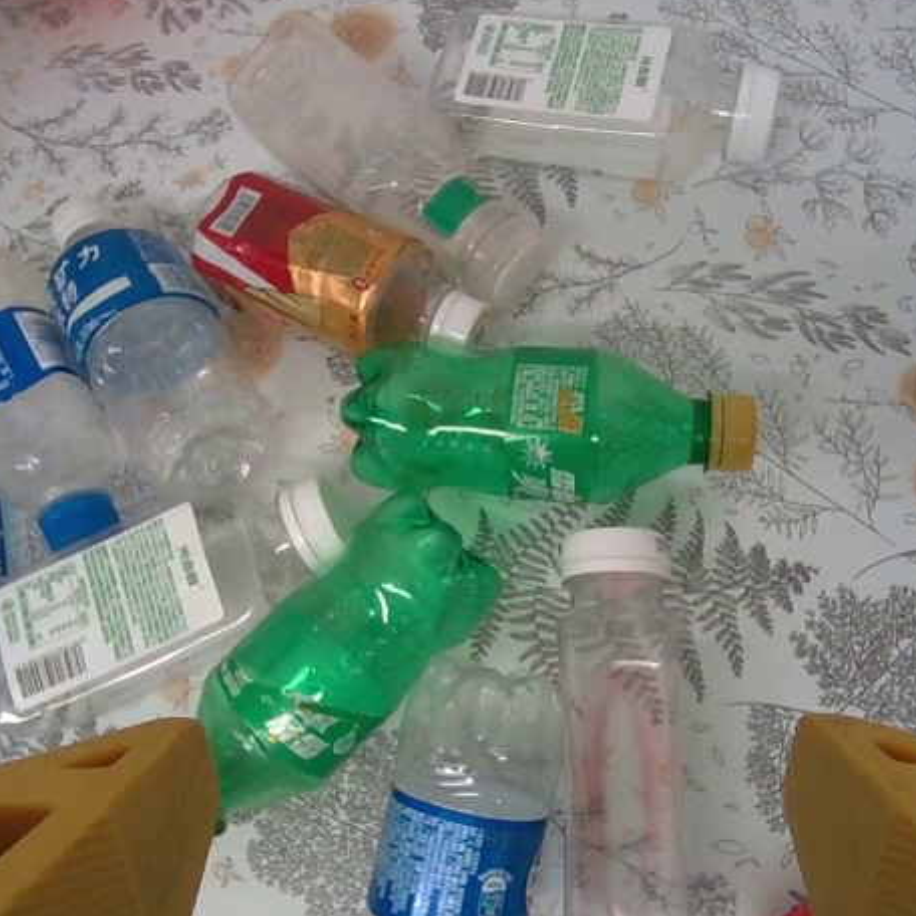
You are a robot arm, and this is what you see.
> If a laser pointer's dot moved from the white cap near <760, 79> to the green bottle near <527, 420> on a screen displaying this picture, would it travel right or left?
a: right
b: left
b
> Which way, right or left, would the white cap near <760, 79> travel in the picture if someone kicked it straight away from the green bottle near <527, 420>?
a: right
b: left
a
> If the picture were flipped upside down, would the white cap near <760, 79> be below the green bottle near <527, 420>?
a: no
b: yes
b
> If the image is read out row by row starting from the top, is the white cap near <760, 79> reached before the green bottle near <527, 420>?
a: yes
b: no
a
